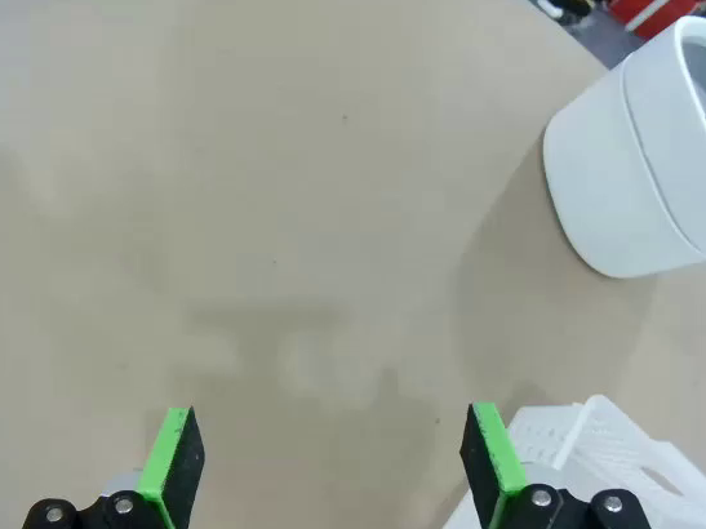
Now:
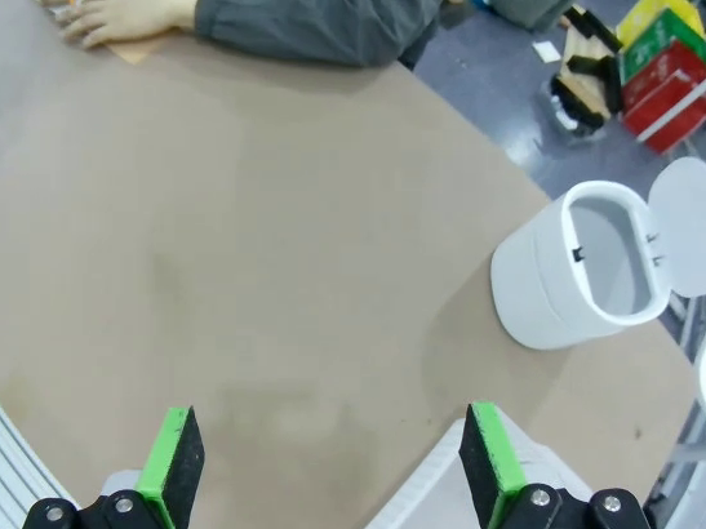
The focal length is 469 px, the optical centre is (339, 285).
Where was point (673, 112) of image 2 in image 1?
[663, 0]
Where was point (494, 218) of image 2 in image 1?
[535, 85]
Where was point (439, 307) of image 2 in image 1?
[476, 224]
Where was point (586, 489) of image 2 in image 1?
[705, 480]
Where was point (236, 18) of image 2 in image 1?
out of view
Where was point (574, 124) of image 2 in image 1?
[560, 12]
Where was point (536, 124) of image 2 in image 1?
hidden
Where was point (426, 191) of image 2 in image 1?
[430, 48]
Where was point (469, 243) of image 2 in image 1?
[505, 121]
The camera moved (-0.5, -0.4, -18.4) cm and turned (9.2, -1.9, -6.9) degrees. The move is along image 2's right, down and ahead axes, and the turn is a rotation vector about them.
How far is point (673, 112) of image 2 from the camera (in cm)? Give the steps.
Same point in image 1: (663, 0)
Lens distortion: too large to triangulate
Depth by eye ≈ 156.5 cm
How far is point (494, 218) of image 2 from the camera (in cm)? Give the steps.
Same point in image 1: (535, 85)
Lens distortion: too large to triangulate
Depth by eye ≈ 50.0 cm
